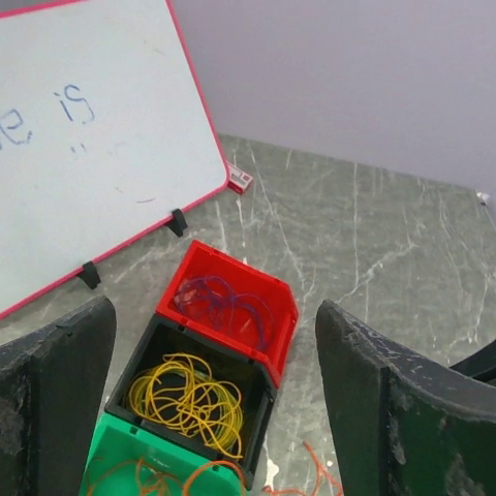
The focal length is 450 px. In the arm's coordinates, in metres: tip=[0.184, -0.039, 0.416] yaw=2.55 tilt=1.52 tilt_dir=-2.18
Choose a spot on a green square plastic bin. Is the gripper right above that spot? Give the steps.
Green square plastic bin: pixel (123, 443)
Spot straight below the gripper: (91, 485)
Offset right in the picture: about 0.020 m
Offset up in the picture: about 0.034 m
Picture right, in the arm's axes = (cos(yaw), sin(yaw)) = (cos(2.55), sin(2.55)) = (-0.830, 0.558)
Picture up, in the arm's axes = (-sin(yaw), cos(yaw)) = (-0.558, -0.830)
Move = offset right * picture right + offset up * picture up = 0.020 * (-0.830, 0.558) + 0.034 * (-0.558, -0.830) = (-0.036, -0.017) m
New position = tip + move = (0.184, -0.039) + (-0.036, -0.017) = (0.148, -0.056) m
Distance to move = sqrt((-0.036)^2 + (-0.017)^2) = 0.040 m
Lined up (within 0.02 m)? 0.040 >= 0.02, so no
